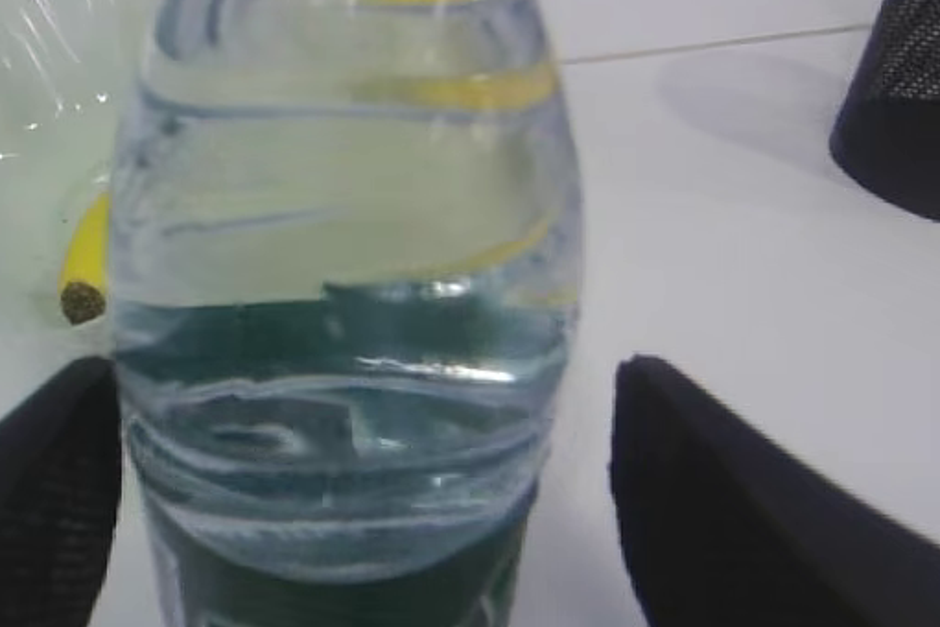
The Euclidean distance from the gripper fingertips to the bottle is 18 cm.
